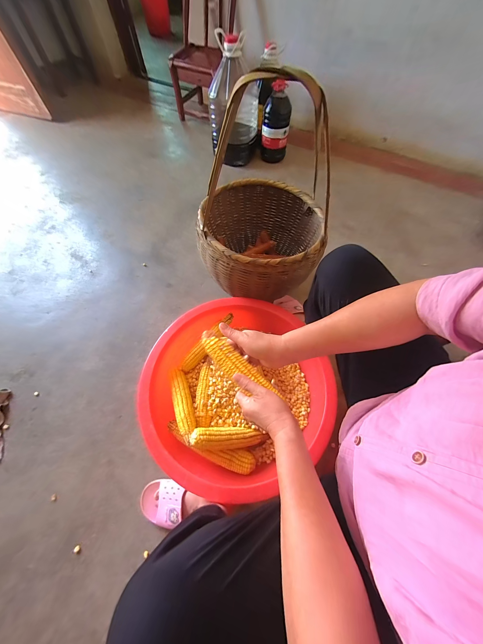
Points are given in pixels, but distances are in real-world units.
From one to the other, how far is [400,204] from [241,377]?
141.0 centimetres

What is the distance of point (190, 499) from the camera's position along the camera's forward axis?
0.519 meters

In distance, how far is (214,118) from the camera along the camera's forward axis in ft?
3.592

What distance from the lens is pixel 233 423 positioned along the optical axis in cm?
57.0

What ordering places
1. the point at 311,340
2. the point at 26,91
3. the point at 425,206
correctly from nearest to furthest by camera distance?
the point at 311,340 → the point at 425,206 → the point at 26,91

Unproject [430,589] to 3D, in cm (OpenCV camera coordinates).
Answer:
(14.2, 20.1, 16.0)

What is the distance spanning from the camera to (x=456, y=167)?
1260mm

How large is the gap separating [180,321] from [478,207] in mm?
1675

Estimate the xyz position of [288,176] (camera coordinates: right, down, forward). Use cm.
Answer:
(27.7, -85.8, 124.6)

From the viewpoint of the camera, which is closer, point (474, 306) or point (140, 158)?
point (474, 306)

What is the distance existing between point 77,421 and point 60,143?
1.771 meters

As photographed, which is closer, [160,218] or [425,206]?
[160,218]

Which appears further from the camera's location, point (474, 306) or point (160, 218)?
point (160, 218)

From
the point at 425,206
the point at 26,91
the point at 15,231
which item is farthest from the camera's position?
the point at 26,91

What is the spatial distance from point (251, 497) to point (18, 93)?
8.202 feet

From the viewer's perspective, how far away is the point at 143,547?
533 mm

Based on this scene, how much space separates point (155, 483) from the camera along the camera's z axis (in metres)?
0.578

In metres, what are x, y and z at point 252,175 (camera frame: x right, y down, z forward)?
(0.067, -0.881, 1.275)

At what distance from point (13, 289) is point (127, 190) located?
27.40 inches

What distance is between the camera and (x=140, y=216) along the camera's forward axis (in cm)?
107.2

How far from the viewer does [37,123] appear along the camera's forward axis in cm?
143.3

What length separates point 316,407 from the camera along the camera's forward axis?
1.916ft

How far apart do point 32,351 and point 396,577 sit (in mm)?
1063
